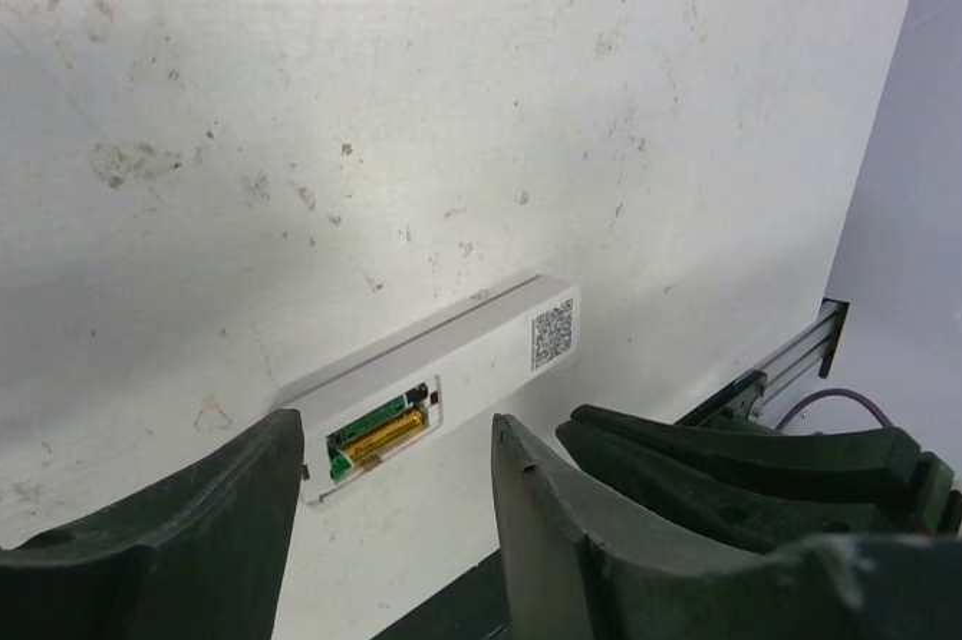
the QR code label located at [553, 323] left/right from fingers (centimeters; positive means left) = -6.3
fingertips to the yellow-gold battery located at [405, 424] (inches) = 3.2
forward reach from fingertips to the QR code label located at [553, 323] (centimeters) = 10.0
